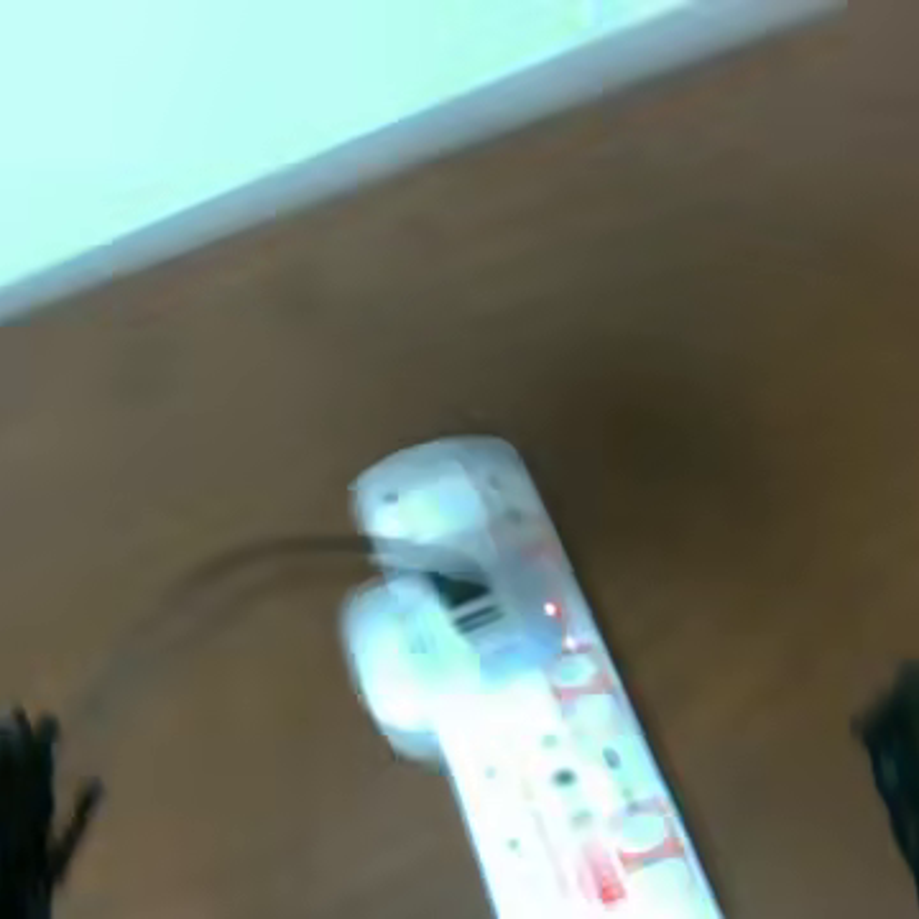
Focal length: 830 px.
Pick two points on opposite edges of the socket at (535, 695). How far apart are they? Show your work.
Physical size ≈ 8.8 cm
Edges: (399, 755), (612, 662)
Size in the image = √((612 − 399)² + (755 − 662)²) = 232 px
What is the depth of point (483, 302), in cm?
39.4
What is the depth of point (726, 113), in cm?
41.3
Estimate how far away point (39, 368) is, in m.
0.436
